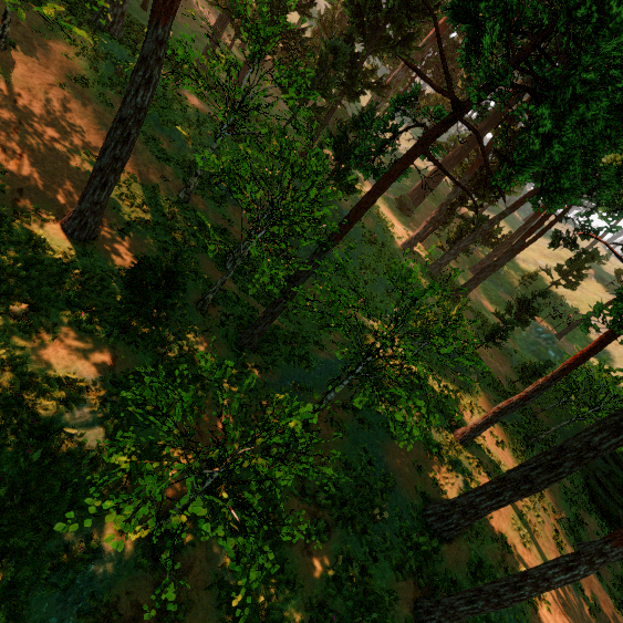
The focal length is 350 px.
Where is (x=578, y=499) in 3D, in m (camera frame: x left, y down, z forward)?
(-16.66, 11.75, 20.99)

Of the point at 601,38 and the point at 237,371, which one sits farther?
the point at 237,371

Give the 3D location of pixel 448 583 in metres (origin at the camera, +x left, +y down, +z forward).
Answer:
(-4.60, 9.11, 11.30)

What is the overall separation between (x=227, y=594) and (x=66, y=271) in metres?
10.4

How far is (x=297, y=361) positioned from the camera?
1694cm

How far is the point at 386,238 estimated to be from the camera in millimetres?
31400

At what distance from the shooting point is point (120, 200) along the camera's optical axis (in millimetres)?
15936

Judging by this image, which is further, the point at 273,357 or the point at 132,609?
the point at 273,357

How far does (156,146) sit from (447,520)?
2342 centimetres

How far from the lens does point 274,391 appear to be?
1426 cm

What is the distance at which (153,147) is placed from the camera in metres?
20.6

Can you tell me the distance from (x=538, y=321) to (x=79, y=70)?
48.8m

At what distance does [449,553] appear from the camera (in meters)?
12.2

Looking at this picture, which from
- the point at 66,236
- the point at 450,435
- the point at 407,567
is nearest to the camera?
the point at 407,567

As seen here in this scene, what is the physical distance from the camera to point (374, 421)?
51.5 ft

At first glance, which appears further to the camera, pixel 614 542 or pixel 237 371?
pixel 237 371

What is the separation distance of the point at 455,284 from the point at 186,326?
98.8ft

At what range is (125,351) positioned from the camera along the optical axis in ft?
36.1

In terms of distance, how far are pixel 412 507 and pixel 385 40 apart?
1283 inches

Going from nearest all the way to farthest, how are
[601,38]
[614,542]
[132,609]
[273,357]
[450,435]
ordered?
[132,609] → [614,542] → [601,38] → [273,357] → [450,435]

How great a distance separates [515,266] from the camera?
2071 inches

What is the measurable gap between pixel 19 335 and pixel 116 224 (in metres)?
6.87

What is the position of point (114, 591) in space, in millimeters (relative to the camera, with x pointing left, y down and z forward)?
(3901, 5579, 6969)
